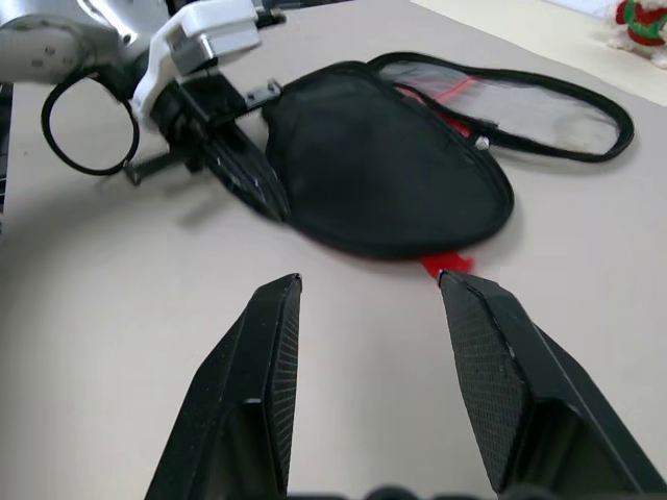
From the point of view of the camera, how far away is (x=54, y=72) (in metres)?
0.265

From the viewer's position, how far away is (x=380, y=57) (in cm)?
45.1

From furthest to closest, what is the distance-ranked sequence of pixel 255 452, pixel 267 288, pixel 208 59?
1. pixel 208 59
2. pixel 267 288
3. pixel 255 452

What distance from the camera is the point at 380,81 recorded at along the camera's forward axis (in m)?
0.389

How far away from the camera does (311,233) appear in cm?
26.3

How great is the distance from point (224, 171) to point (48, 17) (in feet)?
0.435

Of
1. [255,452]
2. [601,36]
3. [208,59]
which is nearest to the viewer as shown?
[255,452]

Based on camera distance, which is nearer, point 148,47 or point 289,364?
point 289,364

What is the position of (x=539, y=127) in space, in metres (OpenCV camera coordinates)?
(0.194, -0.112, 0.374)

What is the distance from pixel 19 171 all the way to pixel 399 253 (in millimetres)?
307

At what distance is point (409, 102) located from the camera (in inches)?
14.30

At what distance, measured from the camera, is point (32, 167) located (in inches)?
12.99

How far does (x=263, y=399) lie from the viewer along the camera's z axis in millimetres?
61

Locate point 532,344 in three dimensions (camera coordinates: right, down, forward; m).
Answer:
(0.034, 0.016, 0.068)

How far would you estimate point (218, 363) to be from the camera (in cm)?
6.8

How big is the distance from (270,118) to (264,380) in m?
0.317

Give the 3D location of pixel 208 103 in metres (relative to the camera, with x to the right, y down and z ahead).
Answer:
(-0.078, -0.096, 0.269)

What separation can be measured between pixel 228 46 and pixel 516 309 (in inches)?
8.90

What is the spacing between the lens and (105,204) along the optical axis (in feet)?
0.987

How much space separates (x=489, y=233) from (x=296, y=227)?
124 millimetres

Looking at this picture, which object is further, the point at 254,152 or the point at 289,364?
the point at 254,152

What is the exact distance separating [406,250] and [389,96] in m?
0.190

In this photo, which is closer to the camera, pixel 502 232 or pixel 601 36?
pixel 502 232
